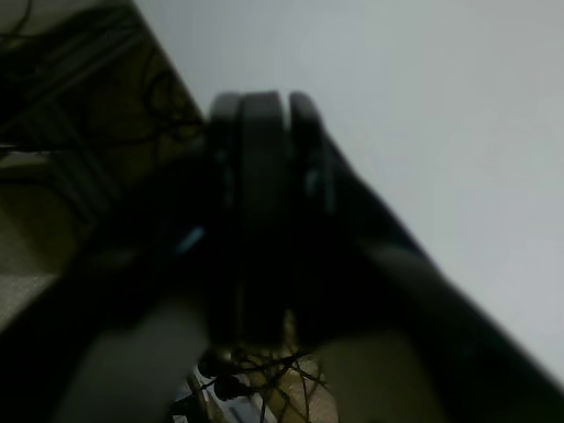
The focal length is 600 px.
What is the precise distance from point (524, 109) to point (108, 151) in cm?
79.4

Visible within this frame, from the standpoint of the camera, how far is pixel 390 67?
25.0 centimetres

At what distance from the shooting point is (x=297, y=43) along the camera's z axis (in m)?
0.243

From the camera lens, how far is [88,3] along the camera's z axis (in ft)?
3.122

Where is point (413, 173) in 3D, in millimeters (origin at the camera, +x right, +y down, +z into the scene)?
(54, -16, 249)

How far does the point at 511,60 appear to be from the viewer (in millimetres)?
258

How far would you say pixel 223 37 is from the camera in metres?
0.238

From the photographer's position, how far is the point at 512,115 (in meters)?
0.257

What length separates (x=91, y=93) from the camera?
37.58 inches

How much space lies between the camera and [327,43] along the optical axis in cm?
24.6

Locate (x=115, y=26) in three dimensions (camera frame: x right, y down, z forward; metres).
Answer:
(-0.273, -0.304, 0.951)

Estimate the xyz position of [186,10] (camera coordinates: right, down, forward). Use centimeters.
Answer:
(-3.9, -8.2, 23.6)

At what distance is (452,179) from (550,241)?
0.163 ft

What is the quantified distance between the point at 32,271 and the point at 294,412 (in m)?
0.467

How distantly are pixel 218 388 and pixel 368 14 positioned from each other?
0.728 meters

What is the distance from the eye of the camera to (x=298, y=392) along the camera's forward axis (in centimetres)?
97.2
